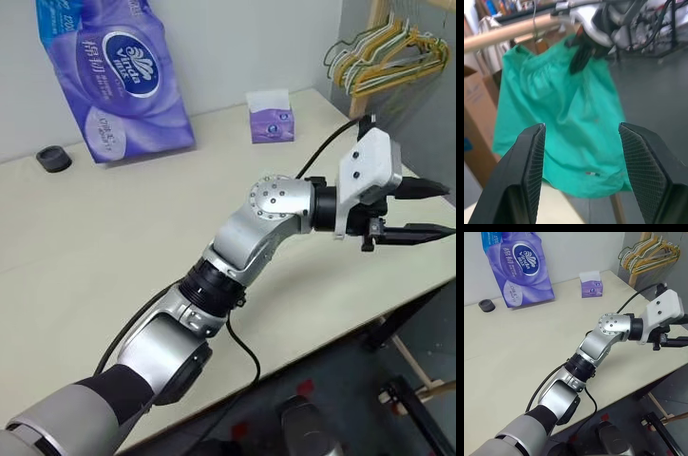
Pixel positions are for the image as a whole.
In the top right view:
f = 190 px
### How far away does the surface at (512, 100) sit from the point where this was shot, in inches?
Approx. 14.4 inches

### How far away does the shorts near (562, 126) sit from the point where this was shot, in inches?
Approx. 14.4 inches

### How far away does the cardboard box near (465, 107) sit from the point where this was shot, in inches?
Approx. 34.1 inches

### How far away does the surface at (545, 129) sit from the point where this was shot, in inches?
Approx. 3.9 inches

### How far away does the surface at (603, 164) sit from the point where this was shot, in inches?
Approx. 13.6 inches

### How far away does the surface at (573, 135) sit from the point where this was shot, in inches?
Approx. 14.2 inches

